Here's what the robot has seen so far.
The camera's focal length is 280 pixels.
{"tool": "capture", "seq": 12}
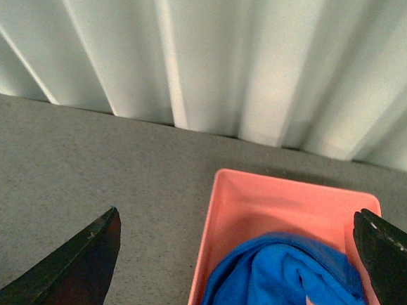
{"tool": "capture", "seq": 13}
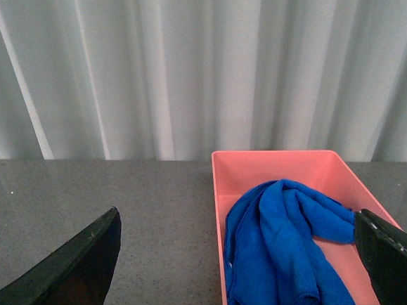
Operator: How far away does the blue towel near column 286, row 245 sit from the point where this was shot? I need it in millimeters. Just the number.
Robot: 386
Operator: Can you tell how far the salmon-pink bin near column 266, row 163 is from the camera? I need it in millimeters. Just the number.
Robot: 561
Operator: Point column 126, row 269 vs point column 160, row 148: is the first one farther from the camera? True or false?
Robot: False
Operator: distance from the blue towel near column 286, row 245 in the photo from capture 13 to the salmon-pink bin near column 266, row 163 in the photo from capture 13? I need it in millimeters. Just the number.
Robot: 206
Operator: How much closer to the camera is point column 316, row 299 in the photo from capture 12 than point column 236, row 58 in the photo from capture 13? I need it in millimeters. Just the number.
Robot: 214
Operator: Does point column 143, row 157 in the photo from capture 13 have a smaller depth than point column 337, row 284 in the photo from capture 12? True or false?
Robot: False
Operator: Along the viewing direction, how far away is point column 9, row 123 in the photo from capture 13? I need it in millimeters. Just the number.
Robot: 709
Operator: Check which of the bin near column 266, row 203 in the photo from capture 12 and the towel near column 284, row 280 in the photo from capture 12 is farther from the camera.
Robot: bin
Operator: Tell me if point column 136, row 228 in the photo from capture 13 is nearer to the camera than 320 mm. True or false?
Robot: False
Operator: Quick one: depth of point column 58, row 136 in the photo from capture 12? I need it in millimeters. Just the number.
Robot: 613
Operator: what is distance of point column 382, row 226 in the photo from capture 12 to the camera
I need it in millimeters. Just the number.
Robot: 86
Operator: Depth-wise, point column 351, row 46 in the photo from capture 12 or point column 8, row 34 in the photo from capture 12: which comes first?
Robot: point column 351, row 46 in the photo from capture 12
